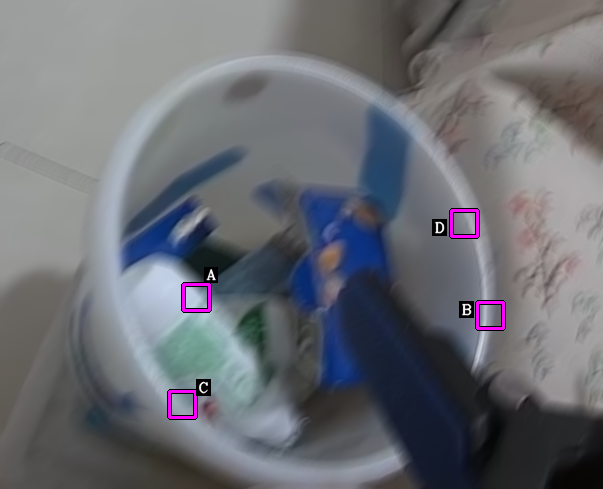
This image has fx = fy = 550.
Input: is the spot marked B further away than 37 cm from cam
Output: no
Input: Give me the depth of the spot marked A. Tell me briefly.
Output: 22.8 cm or so.
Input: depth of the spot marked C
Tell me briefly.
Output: The depth is 16.8 cm.
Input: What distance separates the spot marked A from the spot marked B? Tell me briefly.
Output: Straight line: 13.5 cm.
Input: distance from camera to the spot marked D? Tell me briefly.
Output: 26.8 cm or so.
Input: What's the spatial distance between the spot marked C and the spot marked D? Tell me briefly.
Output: roughly 16.4 cm
